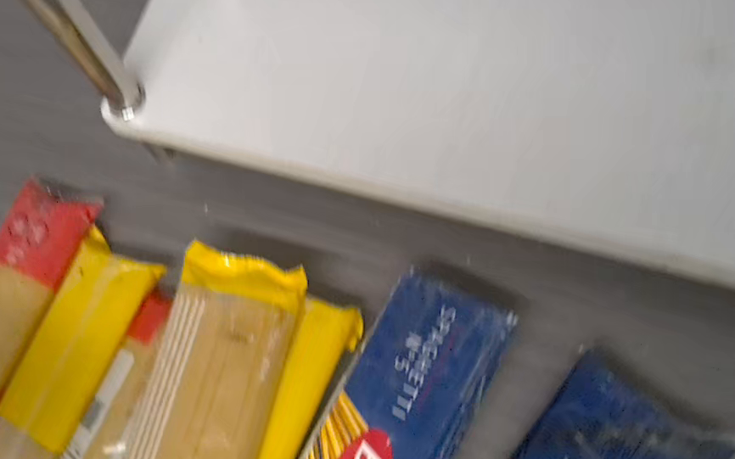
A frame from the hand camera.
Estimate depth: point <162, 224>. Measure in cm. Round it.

44 centimeters.

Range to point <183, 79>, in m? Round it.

0.41 meters.

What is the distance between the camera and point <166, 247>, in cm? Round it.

44 centimeters.

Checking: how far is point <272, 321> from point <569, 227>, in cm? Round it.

17 centimeters.

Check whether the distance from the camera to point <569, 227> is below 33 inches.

Yes.

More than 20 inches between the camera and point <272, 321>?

No.

